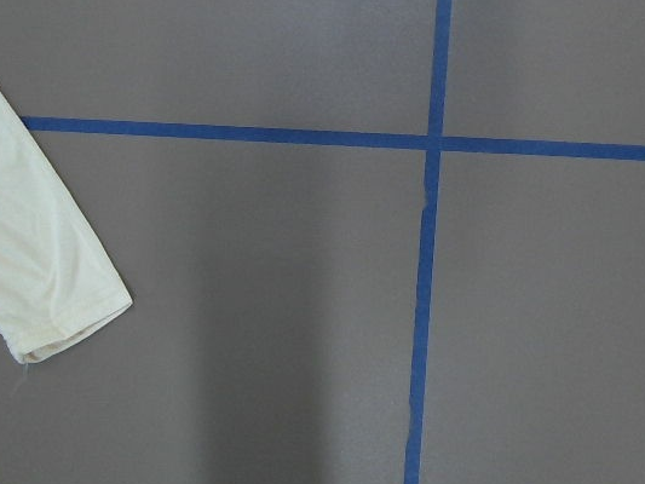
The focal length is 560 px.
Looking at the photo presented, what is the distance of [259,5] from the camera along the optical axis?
392mm

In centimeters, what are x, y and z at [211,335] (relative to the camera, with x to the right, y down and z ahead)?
(-7.9, 6.6, 39.6)

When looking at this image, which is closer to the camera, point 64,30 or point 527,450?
point 527,450

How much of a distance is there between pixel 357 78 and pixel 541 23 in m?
0.128

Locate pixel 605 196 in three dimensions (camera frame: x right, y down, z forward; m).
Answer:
(0.187, -0.030, 0.373)

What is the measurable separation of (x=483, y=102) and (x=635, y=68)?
0.101m

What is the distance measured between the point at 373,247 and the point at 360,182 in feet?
0.151

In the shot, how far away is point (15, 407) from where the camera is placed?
40.8cm

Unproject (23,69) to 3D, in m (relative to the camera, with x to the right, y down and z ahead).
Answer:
(-0.221, -0.128, 0.408)

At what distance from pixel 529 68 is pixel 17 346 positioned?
406mm

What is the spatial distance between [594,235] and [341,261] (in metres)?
0.169

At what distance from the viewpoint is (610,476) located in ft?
1.226

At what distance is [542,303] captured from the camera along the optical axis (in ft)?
1.237

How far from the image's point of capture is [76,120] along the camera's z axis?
15.88 inches

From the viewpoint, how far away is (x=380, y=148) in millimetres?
385

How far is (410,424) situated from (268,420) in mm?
98

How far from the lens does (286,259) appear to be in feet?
1.284

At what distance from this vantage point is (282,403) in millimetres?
392

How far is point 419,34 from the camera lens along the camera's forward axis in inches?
15.05
